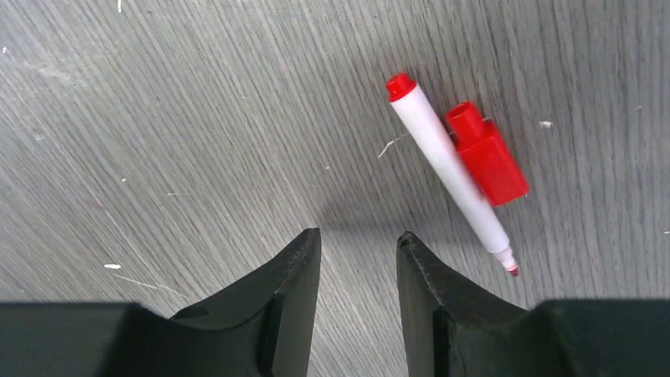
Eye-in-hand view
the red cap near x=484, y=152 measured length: 0.034 metres
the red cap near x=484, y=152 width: 0.013 metres
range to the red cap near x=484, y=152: 0.119 metres
